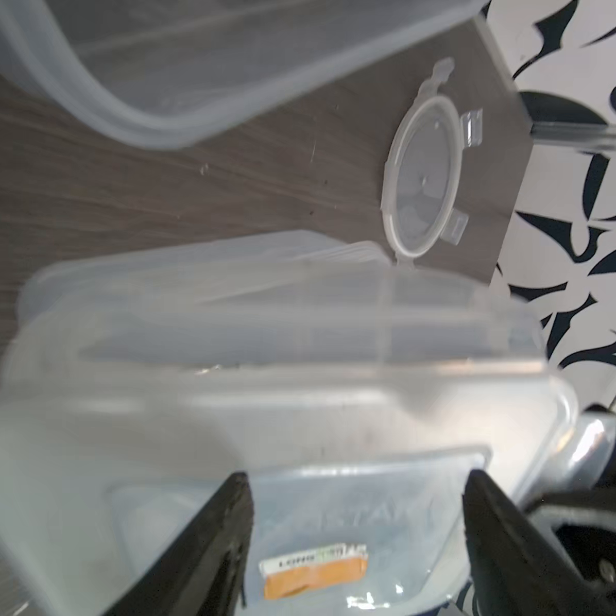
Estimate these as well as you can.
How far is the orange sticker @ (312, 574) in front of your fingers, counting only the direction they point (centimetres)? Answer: 1 cm.
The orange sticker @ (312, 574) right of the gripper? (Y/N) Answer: N.
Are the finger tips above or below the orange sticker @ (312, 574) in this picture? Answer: Above.
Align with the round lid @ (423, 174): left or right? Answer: Right.
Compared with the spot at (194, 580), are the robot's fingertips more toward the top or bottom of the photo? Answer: Top.
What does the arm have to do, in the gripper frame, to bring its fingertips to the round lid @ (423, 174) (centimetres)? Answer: 8 cm right, then 3 cm up, then 32 cm forward.
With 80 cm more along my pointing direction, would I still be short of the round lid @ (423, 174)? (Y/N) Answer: N.
